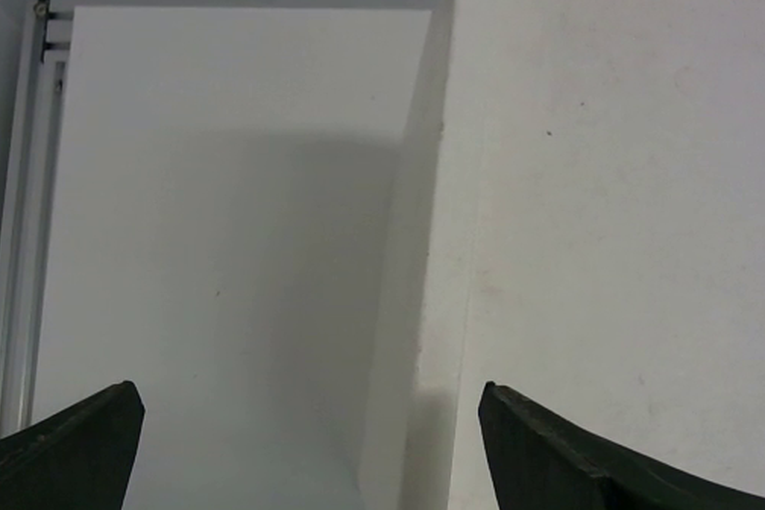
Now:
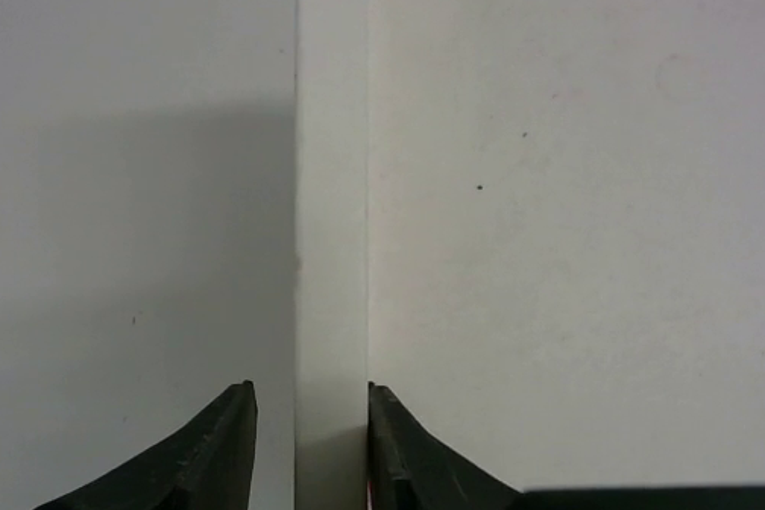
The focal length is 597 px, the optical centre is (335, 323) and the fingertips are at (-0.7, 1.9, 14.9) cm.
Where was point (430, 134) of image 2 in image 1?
[519, 98]
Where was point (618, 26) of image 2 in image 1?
[651, 49]
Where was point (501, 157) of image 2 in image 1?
[565, 117]
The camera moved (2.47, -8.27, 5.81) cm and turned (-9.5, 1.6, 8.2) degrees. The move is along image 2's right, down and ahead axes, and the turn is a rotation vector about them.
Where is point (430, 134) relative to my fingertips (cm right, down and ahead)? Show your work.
Match in image 1: (519, 98)
Lens distortion: small
Without the rotation = (519, 98) rotated by (9.5, -1.6, -8.2) degrees = (472, -47)
Disparity in y = -47 - 134 = -181 px
Pixels from centre = -47 - 323 = -370 px
Depth = (focal length * move down - pixels from centre * move ahead) / disparity = (597 * (-8.27) - (-370) * 5.81) / (-181) = (-4937.19 - (-2149.7)) / (-181) = -2787.49 / (-181) = 15.4 cm
Right of the camera = (x - centre x) * depth / focal length = (430 - 335) * 15.4 / 597 = 2.5 cm
Down from the camera = (y - centre y) * depth / focal length = (134 - 323) * 15.4 / 597 = -4.9 cm
Offset = (right, down, depth) - fingertips = (2.5, -4.9, 15.4) - (-0.7, 1.9, 14.9) = (3.2, -6.8, 0.5) cm
Would the fingertips close on that exact spot? no
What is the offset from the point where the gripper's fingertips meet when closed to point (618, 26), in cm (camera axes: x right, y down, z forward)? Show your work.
Match in image 1: (651, 49)
Lens distortion: small
Without the rotation = (651, 49) rotated by (9.5, -1.6, -8.2) degrees = (608, -124)
Disparity in y = -124 - 26 = -150 px
Pixels from centre = -124 - 323 = -447 px
Depth = (focal length * move down - pixels from centre * move ahead) / disparity = (597 * (-8.27) - (-447) * 5.81) / (-150) = (-4937.19 - (-2597.07)) / (-150) = -2340.12 / (-150) = 15.6 cm
Right of the camera: about 7.5 cm
Down from the camera: about -7.9 cm
Offset = (right, down, depth) - fingertips = (7.5, -7.9, 15.6) - (-0.7, 1.9, 14.9) = (8.2, -9.8, 0.7) cm
Would the fingertips close on that exact spot? no
